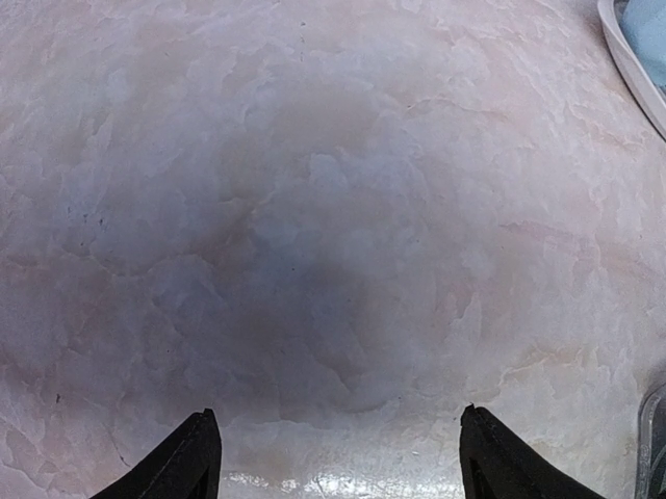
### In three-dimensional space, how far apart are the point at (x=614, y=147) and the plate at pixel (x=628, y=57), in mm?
They're about 77mm apart.

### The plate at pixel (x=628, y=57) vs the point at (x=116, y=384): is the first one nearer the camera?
nope

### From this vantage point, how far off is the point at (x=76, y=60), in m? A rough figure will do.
I'd say 0.17m.

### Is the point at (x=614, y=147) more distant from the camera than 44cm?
nope

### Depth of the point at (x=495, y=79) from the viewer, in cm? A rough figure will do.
Somewhere near 19cm.

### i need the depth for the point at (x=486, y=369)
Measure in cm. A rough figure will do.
15cm.

